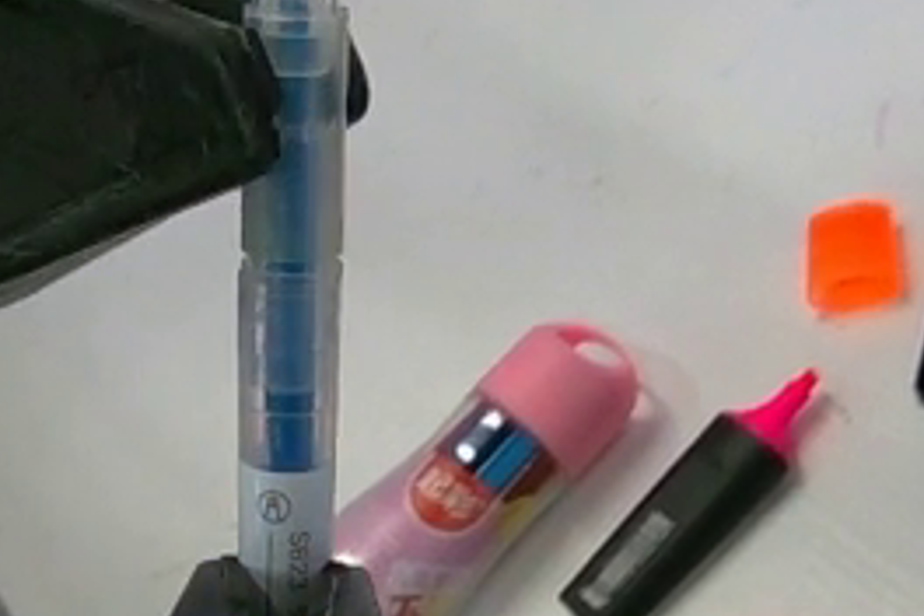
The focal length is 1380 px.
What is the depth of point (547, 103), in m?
0.537
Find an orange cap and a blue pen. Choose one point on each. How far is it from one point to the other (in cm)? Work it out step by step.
Orange cap: pixel (855, 260), depth ~ 41.0 cm
Blue pen: pixel (288, 271), depth ~ 13.0 cm
Gap in the image plane ~ 16.3 cm
Depth gap = 41.0 - 13.0 = 28.0 cm
Distance = sqrt(gap in the image plane**2 + depth gap**2) = sqrt(16.3**2 + 28.0**2) = 32.4 cm
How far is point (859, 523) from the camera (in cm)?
37.6
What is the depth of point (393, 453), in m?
0.482
